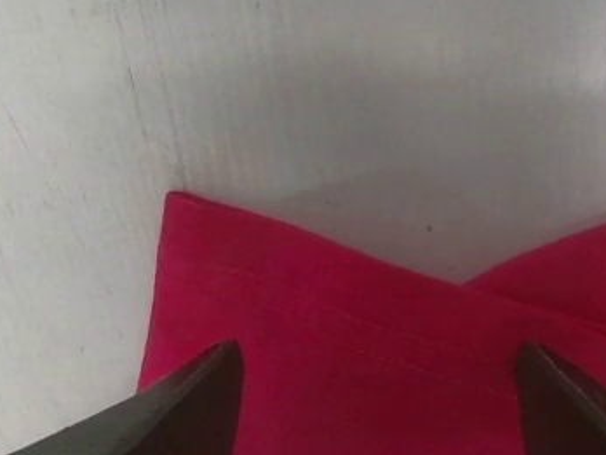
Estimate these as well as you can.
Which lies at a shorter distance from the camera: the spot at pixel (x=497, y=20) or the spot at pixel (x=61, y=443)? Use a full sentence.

From the camera's viewpoint, the closer of the spot at pixel (x=497, y=20) and the spot at pixel (x=61, y=443) is the spot at pixel (x=61, y=443).

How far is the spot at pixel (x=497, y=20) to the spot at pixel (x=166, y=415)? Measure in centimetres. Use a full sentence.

The estimated distance from the spot at pixel (x=166, y=415) to the spot at pixel (x=497, y=20) is 11.2cm.

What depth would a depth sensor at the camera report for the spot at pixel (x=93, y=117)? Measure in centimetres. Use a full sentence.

The distance between the lens and the spot at pixel (x=93, y=117) is 18.9cm.

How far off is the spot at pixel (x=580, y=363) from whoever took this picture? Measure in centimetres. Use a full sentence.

The z-distance from the camera to the spot at pixel (x=580, y=363) is 14.8cm.

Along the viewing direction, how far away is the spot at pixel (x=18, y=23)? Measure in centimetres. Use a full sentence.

In this image, the depth of the spot at pixel (x=18, y=23) is roughly 18.9cm.

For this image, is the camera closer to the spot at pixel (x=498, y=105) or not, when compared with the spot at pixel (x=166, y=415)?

Nope

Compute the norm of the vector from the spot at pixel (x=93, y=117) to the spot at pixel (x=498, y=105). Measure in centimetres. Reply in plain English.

Straight-line distance, the spot at pixel (x=93, y=117) to the spot at pixel (x=498, y=105): 10.5cm.

